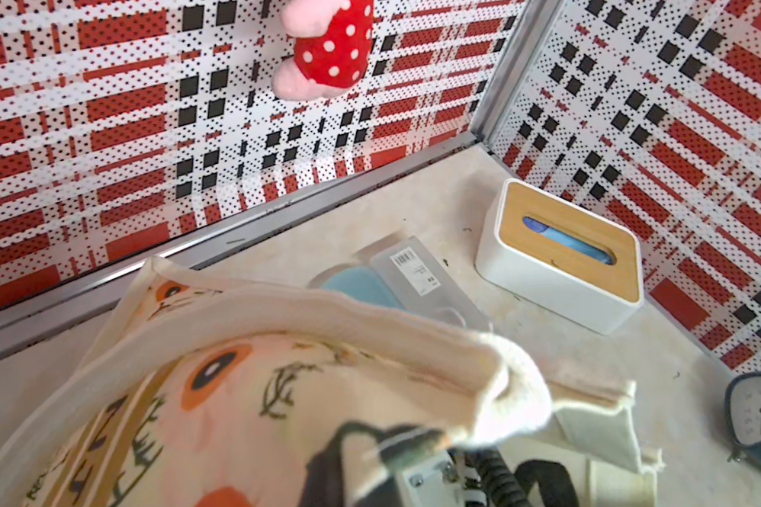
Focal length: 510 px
Teleop here, how wide is the white box at (589, 290) so I can set the jaws?
[A] 5.2 inches
[B] 10.0 inches

[A] 5.2 inches

What would the white box at (589, 290) measure tip to tip?
[A] 16.1 inches
[B] 3.5 inches
[C] 34.5 inches
[D] 7.5 inches

[D] 7.5 inches

